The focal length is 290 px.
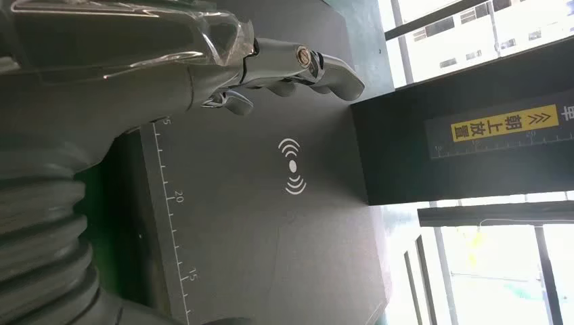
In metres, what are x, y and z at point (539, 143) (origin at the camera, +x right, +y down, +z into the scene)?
(0.254, -0.022, 0.292)

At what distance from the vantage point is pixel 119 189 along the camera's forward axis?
0.499 ft

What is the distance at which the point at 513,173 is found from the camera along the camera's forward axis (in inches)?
12.06

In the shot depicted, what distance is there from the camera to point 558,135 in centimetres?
28.2

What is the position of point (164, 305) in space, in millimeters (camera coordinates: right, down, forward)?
(-65, 74, 152)

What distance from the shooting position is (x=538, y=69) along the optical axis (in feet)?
0.94

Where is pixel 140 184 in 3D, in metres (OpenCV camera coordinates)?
(-0.078, 0.010, 0.154)

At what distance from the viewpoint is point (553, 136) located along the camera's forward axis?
28.4 centimetres

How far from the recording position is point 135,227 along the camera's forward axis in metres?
0.15

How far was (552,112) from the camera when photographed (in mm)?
283

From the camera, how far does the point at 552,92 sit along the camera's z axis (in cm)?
28.2

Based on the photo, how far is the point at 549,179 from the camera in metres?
0.29
